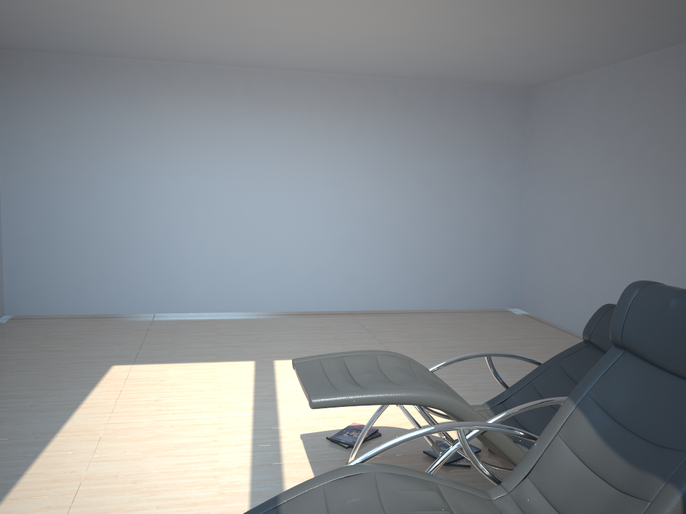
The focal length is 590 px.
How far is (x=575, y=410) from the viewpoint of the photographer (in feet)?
7.65

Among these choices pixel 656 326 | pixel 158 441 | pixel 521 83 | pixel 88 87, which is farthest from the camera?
pixel 521 83

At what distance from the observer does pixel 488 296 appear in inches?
311

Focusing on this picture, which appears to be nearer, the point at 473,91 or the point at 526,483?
the point at 526,483

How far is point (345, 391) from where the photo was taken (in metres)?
2.60

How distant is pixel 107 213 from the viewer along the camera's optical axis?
22.2 ft

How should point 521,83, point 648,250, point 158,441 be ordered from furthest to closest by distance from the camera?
point 521,83 → point 648,250 → point 158,441

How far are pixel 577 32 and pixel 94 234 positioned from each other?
17.6 ft

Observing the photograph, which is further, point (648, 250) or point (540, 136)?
point (540, 136)

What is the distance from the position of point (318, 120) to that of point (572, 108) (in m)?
2.94

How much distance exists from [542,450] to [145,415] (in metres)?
2.76

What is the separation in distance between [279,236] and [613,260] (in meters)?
3.73

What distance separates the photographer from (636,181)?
5778 mm

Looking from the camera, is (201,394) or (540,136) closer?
(201,394)

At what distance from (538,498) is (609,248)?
178 inches

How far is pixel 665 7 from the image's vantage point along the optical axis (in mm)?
4224

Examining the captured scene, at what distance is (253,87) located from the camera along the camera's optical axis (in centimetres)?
694

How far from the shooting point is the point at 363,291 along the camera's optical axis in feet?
24.7

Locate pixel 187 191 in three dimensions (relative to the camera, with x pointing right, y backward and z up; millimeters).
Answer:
(-1806, -6919, 761)

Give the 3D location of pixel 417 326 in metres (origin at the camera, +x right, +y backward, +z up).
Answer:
(0.87, -6.96, -0.81)

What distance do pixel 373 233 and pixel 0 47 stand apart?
4575 millimetres

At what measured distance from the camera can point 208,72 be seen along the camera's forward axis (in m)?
6.81

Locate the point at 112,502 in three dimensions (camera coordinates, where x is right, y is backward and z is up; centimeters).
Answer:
(-114, -294, -122)
